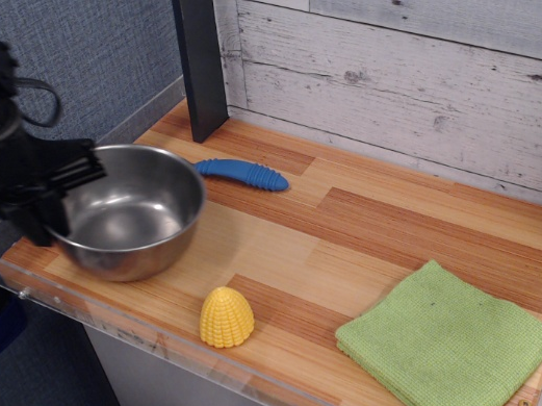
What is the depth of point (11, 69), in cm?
36.6
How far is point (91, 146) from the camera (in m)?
0.414
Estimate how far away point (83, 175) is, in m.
0.427
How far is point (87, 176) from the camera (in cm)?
43.0
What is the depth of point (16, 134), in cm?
37.1
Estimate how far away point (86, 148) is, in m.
0.413
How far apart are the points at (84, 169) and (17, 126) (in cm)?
6.6
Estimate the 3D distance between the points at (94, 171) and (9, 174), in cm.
5.5
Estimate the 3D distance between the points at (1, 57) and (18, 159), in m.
0.062
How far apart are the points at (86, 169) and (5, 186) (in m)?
0.053
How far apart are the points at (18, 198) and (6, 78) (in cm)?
9.0
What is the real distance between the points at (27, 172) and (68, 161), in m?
0.026
